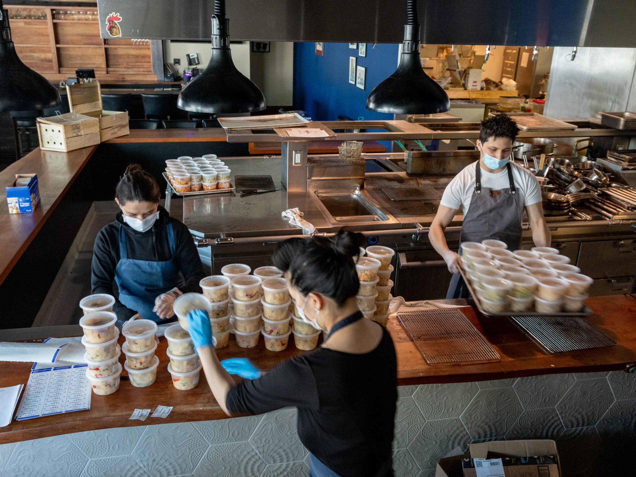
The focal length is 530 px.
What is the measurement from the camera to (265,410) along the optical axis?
1625 millimetres

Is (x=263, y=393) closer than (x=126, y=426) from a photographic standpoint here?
Yes

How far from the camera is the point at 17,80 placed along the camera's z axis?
7.36 feet

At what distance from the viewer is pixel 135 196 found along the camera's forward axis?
2578 millimetres

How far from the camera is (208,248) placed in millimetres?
3717

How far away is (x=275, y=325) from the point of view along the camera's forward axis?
83.8 inches

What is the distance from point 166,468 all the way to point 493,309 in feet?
4.89

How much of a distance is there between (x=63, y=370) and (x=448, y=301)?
182 centimetres

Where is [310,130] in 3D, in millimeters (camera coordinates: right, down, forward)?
(-58, -858, 4230)

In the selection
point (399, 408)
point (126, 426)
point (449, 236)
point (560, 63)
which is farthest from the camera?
point (560, 63)

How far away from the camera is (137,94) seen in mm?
9550

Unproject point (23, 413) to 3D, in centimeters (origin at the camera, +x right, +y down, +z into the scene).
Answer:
(-100, 60, 180)

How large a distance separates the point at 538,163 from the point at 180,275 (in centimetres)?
329

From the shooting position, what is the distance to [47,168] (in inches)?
191

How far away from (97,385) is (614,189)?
4.25 m

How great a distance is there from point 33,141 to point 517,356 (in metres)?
9.74

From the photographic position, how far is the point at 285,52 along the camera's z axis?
14.4m

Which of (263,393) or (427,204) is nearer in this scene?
(263,393)

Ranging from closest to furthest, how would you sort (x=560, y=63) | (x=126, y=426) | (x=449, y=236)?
(x=126, y=426), (x=449, y=236), (x=560, y=63)

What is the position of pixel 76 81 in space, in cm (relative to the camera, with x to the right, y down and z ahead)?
(-321, -209, 703)

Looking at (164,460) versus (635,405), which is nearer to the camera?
(164,460)

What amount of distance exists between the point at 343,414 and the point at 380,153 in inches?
167

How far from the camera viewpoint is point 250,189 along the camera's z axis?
450cm
